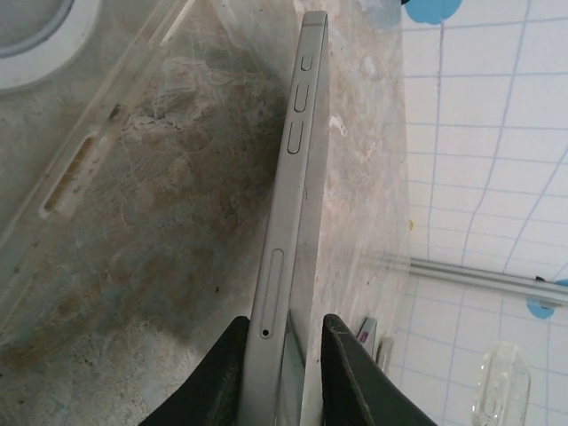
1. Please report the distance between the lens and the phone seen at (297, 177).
3.6 inches
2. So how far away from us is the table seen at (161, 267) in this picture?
3.8 inches
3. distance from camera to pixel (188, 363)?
4.4 inches
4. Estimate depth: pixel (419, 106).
17.7 inches
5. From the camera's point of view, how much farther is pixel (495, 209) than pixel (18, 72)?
20.4 inches
